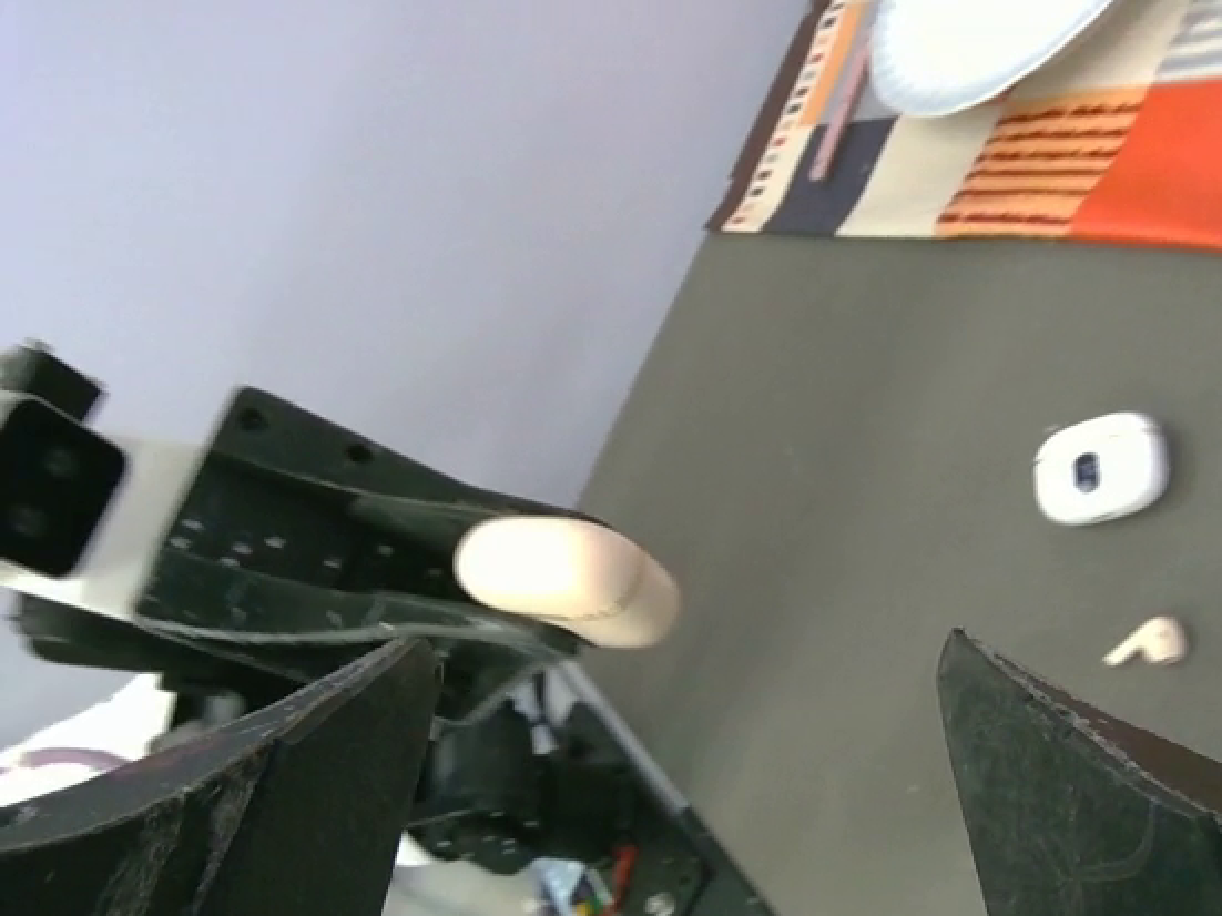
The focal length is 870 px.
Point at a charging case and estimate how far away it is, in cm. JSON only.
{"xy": [1101, 466], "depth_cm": 36.4}
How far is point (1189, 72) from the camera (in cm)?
41.2
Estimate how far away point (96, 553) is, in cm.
24.2
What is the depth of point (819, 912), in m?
0.43
